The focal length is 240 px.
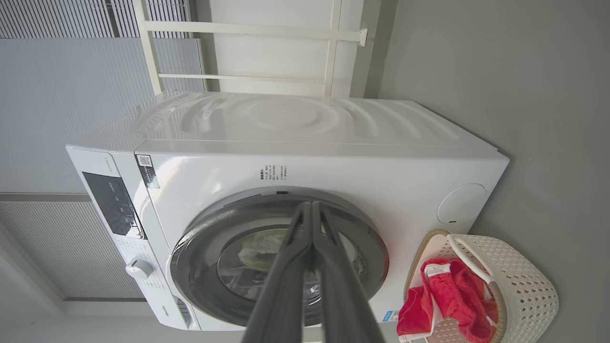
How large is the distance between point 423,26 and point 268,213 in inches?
29.28

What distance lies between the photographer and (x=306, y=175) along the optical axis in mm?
395

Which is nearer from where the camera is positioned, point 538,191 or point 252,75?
point 538,191

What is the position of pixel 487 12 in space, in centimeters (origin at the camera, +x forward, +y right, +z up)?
(46.7, 38.7, 33.6)

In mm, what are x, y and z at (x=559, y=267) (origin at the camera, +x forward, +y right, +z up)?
(336, 394, -148)

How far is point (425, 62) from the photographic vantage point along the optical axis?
0.695m

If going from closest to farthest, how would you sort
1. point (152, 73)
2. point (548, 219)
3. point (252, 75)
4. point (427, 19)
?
point (548, 219)
point (427, 19)
point (152, 73)
point (252, 75)

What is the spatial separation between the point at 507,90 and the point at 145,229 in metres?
0.751

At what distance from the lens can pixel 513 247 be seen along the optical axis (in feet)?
1.370

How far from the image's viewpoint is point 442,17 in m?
0.613

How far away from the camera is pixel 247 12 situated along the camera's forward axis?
0.973 m

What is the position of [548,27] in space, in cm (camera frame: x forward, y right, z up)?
(34.7, 39.4, 23.3)

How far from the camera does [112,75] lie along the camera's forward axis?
1.008 metres

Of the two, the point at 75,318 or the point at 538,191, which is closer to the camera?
the point at 538,191

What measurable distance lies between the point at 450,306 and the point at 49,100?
171.0cm

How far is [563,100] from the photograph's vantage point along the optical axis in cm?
33.2

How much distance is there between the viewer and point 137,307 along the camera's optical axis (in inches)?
66.53

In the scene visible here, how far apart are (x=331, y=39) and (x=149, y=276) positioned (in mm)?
1049

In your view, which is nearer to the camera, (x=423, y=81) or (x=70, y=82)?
(x=423, y=81)

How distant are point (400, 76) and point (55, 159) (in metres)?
1.740

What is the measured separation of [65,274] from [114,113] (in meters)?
1.385

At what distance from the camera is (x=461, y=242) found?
0.418 meters

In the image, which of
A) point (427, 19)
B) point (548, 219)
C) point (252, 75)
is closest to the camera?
point (548, 219)
